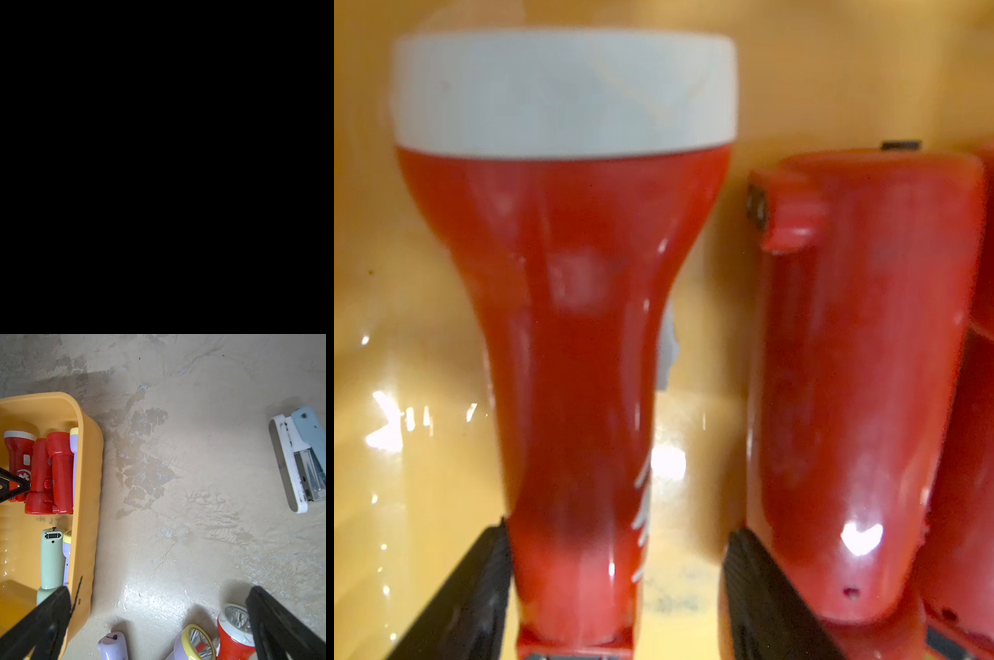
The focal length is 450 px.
what in-plane offset gets the end effector aligned with the white-headed red flashlight at (571, 330) in the wrist cam view
[A] left: 0.01 m, down: 0.05 m
[B] left: 0.01 m, up: 0.05 m
B
